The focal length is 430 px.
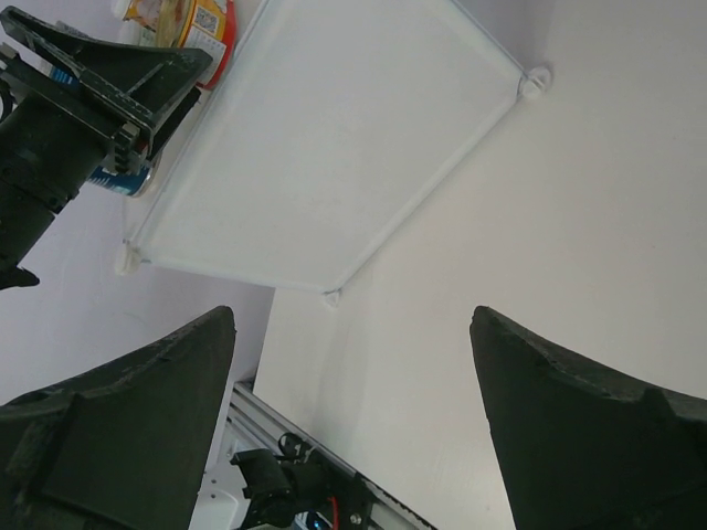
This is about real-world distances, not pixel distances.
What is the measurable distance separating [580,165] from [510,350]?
40.3 cm

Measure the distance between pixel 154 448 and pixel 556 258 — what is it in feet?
1.417

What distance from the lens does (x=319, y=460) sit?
2.061 feet

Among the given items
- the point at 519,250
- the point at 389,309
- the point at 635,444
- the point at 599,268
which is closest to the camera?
the point at 635,444

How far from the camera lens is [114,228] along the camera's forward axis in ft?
2.214

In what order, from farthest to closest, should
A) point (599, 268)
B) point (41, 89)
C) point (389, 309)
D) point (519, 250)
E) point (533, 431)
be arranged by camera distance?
1. point (389, 309)
2. point (519, 250)
3. point (599, 268)
4. point (41, 89)
5. point (533, 431)

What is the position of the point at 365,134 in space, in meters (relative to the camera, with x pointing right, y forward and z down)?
(0.009, 0.460, -0.139)

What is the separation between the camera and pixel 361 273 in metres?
0.648

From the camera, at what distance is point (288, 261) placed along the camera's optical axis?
1.888ft

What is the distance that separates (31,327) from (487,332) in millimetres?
719

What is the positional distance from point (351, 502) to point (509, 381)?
54.7cm

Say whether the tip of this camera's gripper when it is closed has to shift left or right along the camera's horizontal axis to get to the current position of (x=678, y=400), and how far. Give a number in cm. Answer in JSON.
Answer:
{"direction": "right", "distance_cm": 5.5}

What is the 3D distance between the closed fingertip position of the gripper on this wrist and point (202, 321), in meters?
0.049

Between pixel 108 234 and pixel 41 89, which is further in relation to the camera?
pixel 108 234

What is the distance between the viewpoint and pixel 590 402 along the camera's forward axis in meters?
0.072

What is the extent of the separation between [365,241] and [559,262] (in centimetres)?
25.6

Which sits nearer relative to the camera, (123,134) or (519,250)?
(123,134)

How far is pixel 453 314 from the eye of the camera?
0.520 m

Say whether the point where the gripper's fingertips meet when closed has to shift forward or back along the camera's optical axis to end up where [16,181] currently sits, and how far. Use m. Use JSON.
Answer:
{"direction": "forward", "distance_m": 0.112}

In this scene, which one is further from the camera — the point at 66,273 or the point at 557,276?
the point at 66,273

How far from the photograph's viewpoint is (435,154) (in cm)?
52.0

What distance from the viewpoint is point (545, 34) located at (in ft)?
1.630

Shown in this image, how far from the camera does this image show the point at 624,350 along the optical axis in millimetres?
383

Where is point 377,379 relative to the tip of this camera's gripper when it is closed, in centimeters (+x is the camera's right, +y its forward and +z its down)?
(2.9, 44.1, 14.0)

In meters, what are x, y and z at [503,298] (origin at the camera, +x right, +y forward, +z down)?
(0.162, 0.477, 0.038)

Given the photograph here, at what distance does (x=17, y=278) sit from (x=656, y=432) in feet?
1.123

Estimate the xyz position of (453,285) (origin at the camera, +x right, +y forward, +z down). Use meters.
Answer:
(0.118, 0.527, 0.025)
